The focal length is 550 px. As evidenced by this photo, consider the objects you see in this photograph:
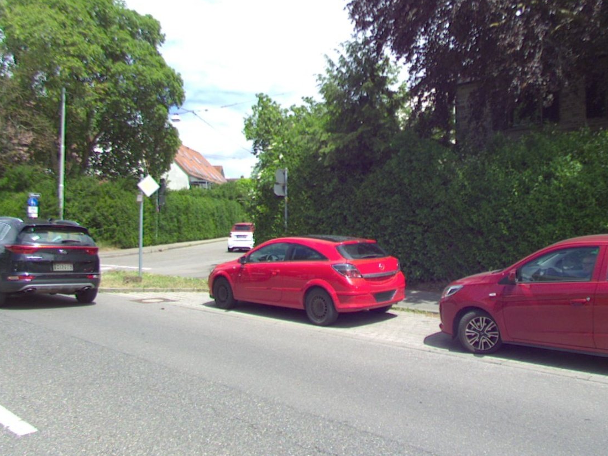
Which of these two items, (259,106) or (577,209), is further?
(259,106)

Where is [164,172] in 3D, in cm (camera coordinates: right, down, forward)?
(-882, -350, 3600)

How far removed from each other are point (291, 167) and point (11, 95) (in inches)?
950

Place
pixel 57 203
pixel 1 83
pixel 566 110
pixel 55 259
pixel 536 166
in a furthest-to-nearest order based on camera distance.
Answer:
pixel 1 83, pixel 57 203, pixel 566 110, pixel 536 166, pixel 55 259

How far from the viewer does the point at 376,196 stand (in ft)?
44.1

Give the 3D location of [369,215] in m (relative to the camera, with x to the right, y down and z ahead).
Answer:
(1.65, -0.31, 13.61)

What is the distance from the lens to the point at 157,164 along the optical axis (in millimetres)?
35301

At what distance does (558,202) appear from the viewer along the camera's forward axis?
33.5 ft

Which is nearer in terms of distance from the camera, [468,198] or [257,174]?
[468,198]

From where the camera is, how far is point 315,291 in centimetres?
894

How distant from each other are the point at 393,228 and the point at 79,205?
897 inches

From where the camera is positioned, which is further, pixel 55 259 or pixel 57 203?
pixel 57 203

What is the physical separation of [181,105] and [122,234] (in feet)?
27.9

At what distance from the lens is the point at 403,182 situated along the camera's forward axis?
1285 cm

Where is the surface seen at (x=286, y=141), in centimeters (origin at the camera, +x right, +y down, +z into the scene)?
(-51, -252, 1644)

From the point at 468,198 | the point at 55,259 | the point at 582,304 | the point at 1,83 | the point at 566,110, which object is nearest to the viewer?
the point at 582,304

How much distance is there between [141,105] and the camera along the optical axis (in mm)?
32521

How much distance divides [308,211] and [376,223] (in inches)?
92.2

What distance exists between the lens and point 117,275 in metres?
10.1

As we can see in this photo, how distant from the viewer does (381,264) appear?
8.93m

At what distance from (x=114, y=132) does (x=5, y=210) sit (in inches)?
273

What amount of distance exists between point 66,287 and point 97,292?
54cm

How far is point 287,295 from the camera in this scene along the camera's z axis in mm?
9381
